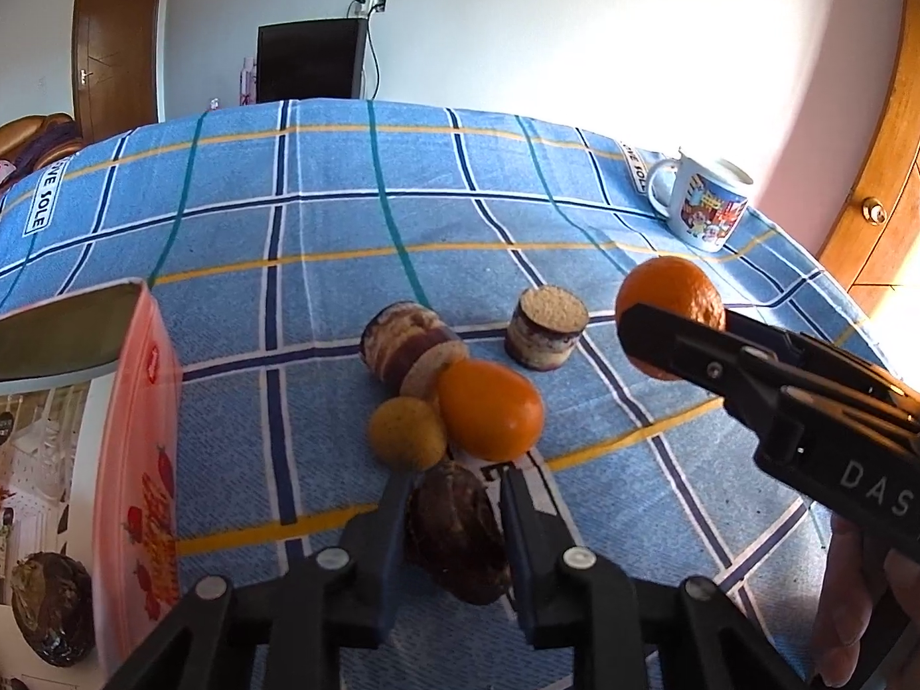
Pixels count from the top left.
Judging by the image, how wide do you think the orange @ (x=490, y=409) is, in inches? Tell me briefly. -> In reality, the orange @ (x=490, y=409) is 1.4 in wide.
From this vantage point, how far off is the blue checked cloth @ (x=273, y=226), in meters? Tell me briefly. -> The distance between the lens and the blue checked cloth @ (x=273, y=226) is 0.238 m.
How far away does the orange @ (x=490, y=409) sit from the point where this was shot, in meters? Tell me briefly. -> The orange @ (x=490, y=409) appears at a camera distance of 0.135 m.
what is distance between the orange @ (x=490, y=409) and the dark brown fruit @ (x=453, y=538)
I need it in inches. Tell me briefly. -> A string stretched from the orange @ (x=490, y=409) to the dark brown fruit @ (x=453, y=538) would measure 1.9 in.
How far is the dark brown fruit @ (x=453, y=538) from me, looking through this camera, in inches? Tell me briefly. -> Seen from the camera, the dark brown fruit @ (x=453, y=538) lies at a depth of 4.0 in.
